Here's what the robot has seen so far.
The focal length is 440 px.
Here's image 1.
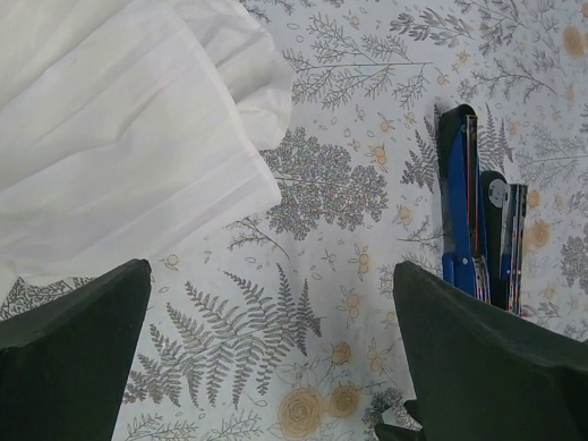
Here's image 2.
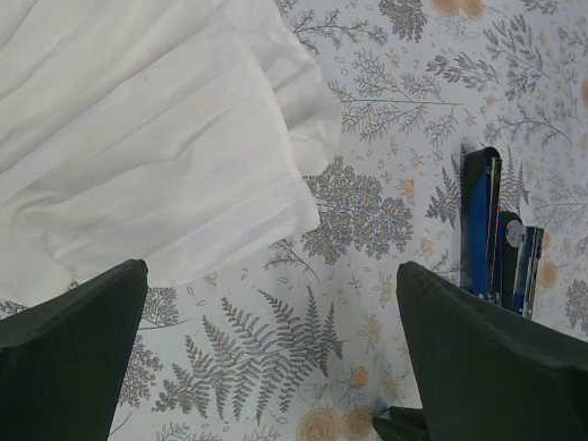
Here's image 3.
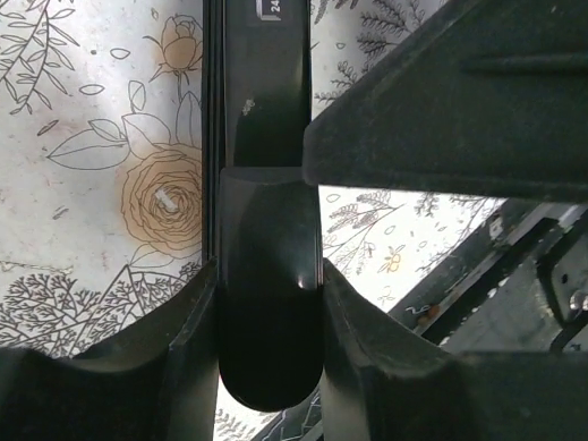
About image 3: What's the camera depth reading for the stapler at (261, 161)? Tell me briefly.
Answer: About 11.8 cm.
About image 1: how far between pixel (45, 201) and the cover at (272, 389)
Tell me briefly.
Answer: Around 21.0 cm.
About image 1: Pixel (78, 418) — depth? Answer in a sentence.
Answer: I'd estimate 9.7 cm.
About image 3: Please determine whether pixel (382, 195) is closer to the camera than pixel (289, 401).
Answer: nope
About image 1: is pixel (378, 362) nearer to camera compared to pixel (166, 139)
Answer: nope
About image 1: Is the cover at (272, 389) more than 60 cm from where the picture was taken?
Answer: nope
